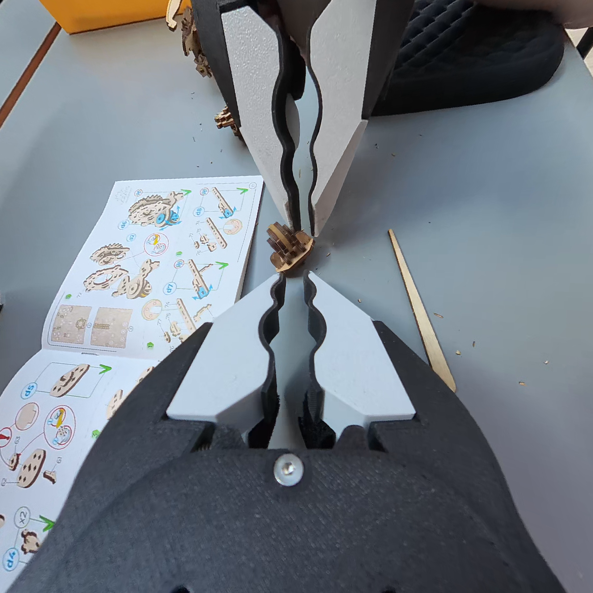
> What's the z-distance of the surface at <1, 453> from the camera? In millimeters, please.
146 millimeters.
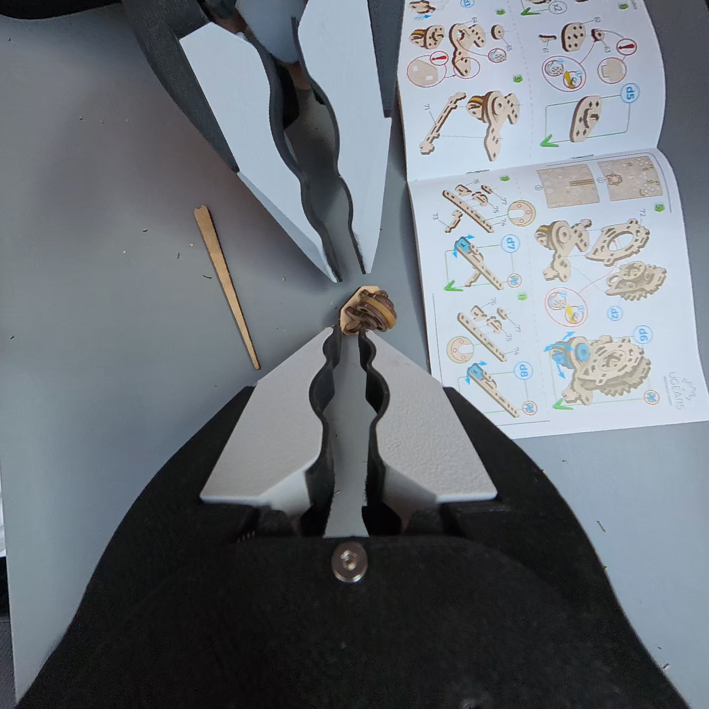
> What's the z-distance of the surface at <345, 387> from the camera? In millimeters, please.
169 millimeters.
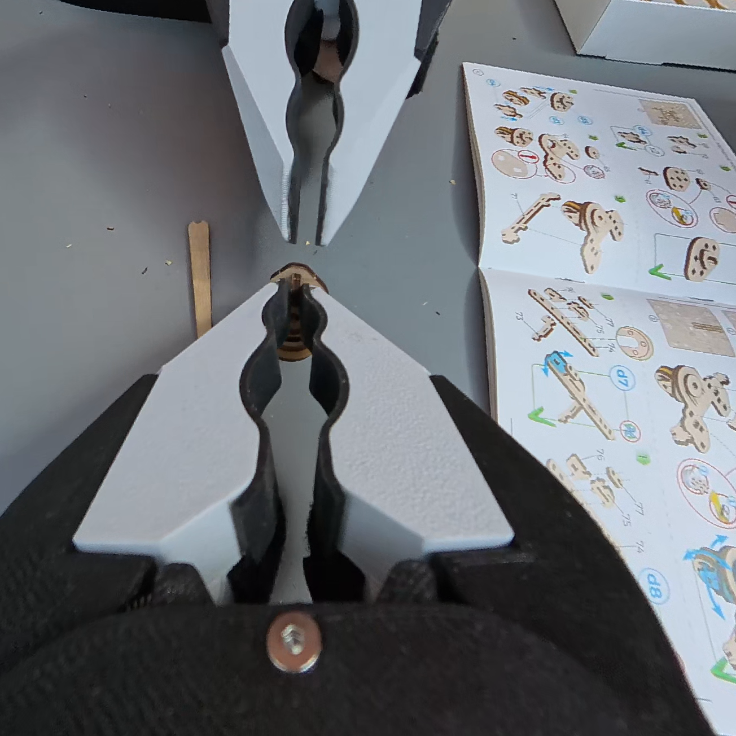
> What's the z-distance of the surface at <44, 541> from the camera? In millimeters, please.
61 millimeters.
